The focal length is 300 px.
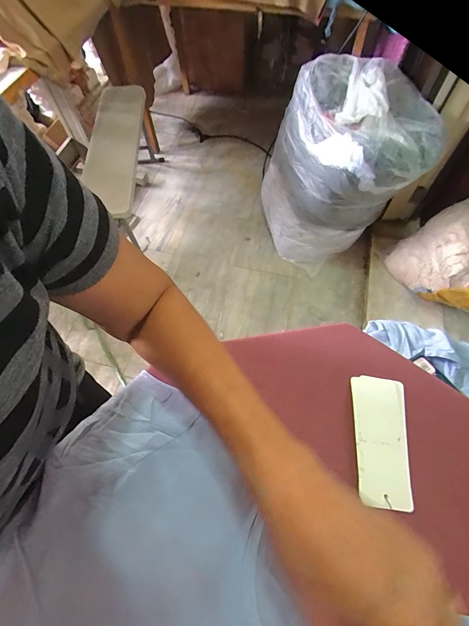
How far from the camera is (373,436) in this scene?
0.301 m

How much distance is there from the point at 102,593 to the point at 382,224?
1.634 m

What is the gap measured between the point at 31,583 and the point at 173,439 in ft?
0.511

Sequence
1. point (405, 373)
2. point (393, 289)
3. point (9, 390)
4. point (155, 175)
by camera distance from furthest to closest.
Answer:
point (155, 175)
point (393, 289)
point (405, 373)
point (9, 390)

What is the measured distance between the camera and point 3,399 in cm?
15.3

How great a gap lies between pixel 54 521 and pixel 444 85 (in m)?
1.571

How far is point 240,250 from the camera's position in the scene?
148.2cm

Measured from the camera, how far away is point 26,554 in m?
0.262

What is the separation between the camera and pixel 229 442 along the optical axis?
0.686 ft

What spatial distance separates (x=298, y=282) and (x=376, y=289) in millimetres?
333

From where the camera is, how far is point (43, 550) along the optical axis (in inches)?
10.43

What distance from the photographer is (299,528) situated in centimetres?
17.2

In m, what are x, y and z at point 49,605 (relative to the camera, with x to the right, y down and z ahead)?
(-0.152, 0.240, 0.249)

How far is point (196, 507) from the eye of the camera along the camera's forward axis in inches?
10.99

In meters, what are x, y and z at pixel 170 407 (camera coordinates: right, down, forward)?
(-0.069, 0.102, 0.326)

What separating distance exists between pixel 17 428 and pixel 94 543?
0.176 m

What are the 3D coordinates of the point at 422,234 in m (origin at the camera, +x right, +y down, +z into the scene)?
(0.762, -0.315, 1.228)

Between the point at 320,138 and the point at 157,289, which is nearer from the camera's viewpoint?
the point at 157,289

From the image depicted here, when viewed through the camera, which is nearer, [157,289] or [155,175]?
[157,289]

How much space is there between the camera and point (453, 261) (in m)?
1.050

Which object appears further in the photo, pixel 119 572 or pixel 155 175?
pixel 155 175

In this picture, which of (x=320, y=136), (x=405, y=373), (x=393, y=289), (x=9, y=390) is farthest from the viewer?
(x=393, y=289)

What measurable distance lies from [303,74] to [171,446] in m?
1.232
